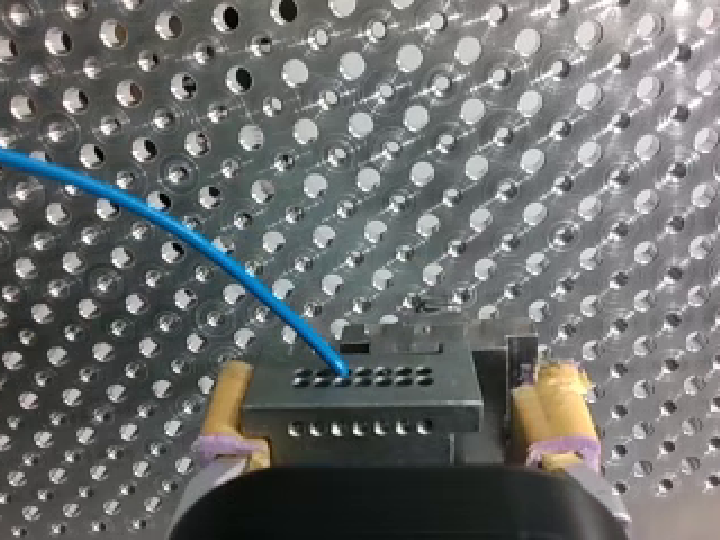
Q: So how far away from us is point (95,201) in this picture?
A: ~26.4 centimeters.
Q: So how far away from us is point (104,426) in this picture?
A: ~30.2 centimeters.
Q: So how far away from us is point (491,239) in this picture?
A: ~25.6 centimeters.
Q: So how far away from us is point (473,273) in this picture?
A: ~26.1 centimeters.
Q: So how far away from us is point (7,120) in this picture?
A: ~25.5 centimeters.
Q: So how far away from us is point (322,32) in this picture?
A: ~23.5 centimeters.
